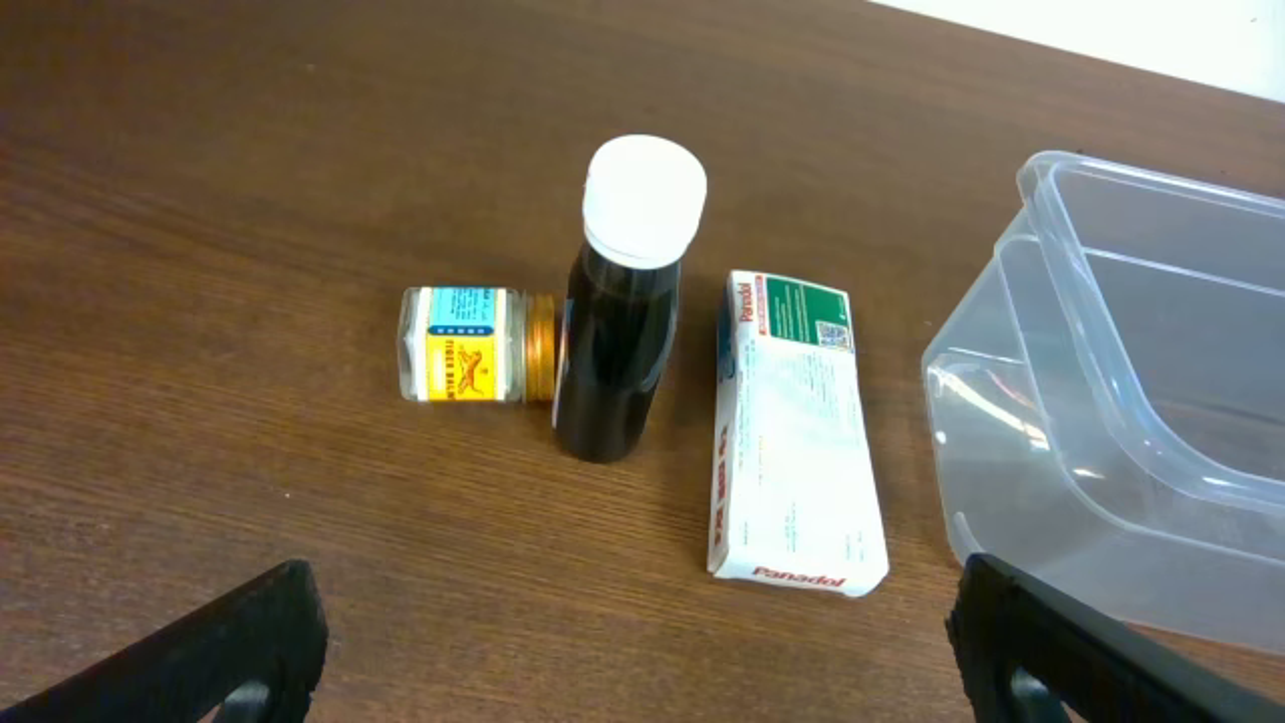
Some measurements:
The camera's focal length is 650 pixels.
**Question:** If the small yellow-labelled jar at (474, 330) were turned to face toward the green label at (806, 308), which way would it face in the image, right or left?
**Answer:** right

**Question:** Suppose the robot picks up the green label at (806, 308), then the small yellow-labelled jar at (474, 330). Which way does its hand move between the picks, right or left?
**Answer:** left

